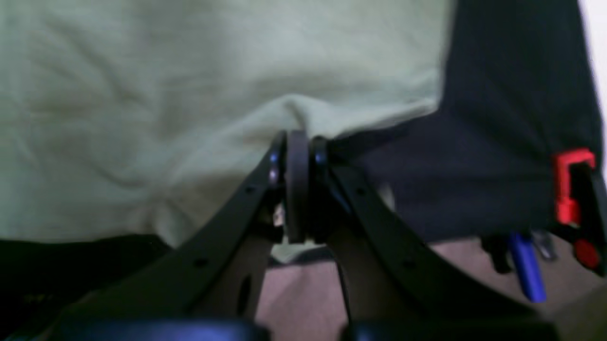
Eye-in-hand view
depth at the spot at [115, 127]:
193mm
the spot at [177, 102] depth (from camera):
190mm
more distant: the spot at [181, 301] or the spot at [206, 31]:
the spot at [206, 31]
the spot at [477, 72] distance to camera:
185mm
